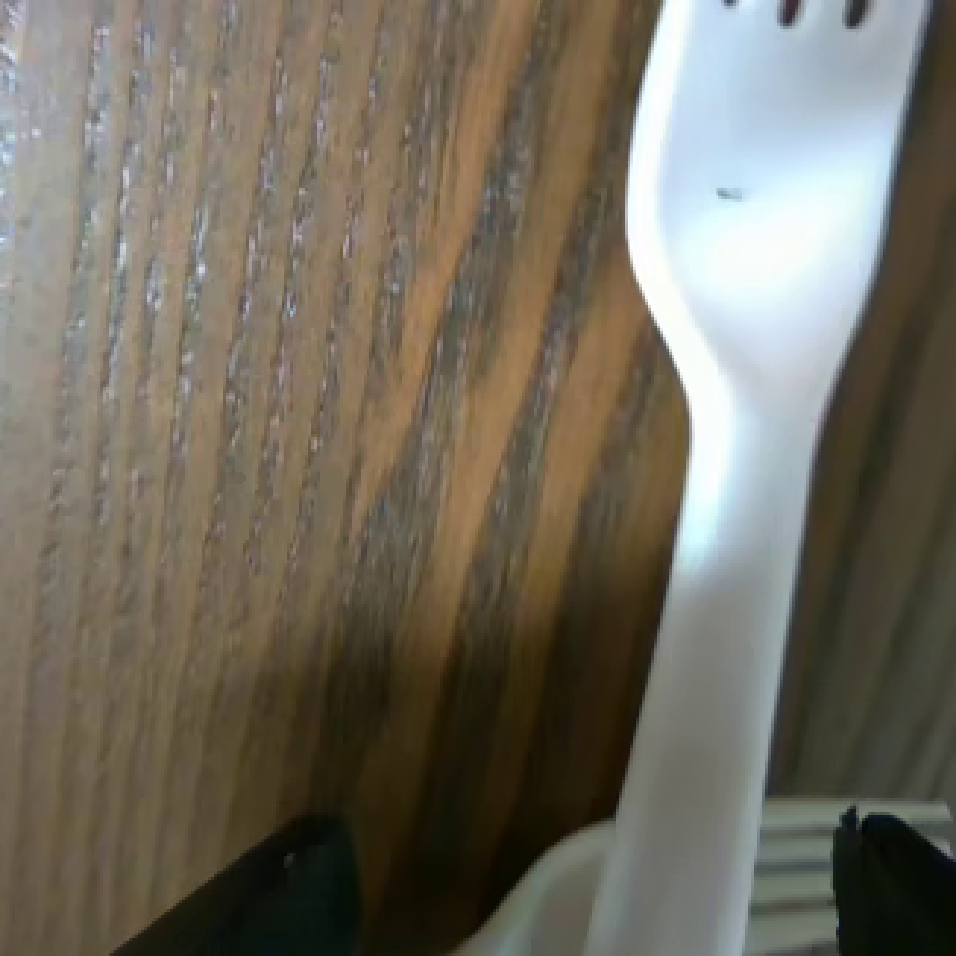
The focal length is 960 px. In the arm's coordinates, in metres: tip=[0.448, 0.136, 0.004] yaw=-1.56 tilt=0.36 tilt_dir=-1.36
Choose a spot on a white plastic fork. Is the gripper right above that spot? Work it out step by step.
White plastic fork: pixel (769, 107)
Spot straight below the gripper: (534, 785)
Error right in the picture ≈ 0.022 m
Error up in the picture ≈ 0.071 m
Picture right, in the arm's axes = (cos(yaw), sin(yaw)) = (cos(-1.56), sin(-1.56)) = (0.011, -1.000)
Picture up, in the arm's axes = (-sin(yaw), cos(yaw)) = (1.000, 0.011)
Move = error right × picture right + error up × picture up = 0.022 × (0.011, -1.000) + 0.071 × (1.000, 0.011) = (0.071, -0.021) m
New position = tip + move = (0.448, 0.136) + (0.071, -0.021) = (0.519, 0.115) m
Length of the move = √(0.071² + (-0.021)²) = 0.074 m
Lined up (within 0.02 m)? 0.074 ≥ 0.02, so no
